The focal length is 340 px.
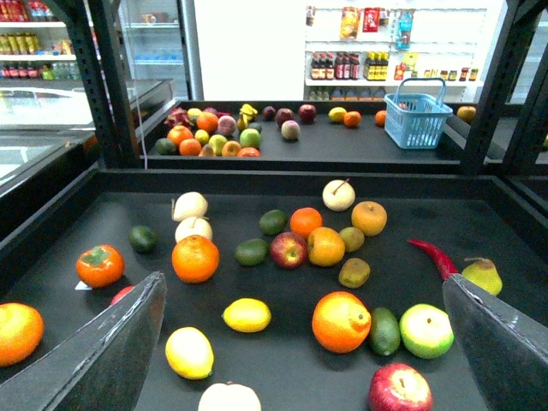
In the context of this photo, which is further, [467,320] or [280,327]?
[280,327]

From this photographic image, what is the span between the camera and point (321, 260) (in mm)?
728

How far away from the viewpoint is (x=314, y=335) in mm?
568

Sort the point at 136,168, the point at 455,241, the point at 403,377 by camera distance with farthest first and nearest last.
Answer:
the point at 136,168 → the point at 455,241 → the point at 403,377

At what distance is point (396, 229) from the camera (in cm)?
86.4

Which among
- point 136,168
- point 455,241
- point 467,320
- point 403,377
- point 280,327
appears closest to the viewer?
point 467,320

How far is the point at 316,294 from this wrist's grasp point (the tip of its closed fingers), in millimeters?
597

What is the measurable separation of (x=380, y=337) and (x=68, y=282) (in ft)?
2.080

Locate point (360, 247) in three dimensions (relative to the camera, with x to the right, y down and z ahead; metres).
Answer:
(0.206, 0.088, 0.809)

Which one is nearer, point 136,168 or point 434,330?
point 434,330

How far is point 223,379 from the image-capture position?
528 mm

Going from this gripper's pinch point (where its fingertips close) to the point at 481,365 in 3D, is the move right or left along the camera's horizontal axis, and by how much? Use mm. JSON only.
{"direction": "right", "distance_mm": 45}

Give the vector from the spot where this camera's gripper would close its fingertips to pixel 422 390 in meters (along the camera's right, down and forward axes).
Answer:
(0.182, 0.210, 0.332)

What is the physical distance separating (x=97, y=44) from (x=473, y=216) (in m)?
1.121

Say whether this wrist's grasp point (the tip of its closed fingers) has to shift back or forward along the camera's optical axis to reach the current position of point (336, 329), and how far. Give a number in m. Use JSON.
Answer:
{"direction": "forward", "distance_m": 0.433}

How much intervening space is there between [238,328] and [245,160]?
0.641 m

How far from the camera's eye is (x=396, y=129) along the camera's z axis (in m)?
1.416

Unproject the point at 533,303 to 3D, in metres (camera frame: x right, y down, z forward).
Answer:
(0.501, 0.181, 0.651)

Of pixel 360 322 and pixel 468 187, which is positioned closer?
pixel 360 322

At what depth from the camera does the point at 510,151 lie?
3.198 feet

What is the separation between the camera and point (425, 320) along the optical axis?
21.73 inches

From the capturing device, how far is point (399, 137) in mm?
1385

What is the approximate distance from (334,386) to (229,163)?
77.9 cm

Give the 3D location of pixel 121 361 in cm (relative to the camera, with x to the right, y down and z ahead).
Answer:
(-3.5, 3.4, 7.6)

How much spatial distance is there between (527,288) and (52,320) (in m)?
0.932

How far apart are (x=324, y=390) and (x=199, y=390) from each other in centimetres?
18.9

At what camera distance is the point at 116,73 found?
954mm
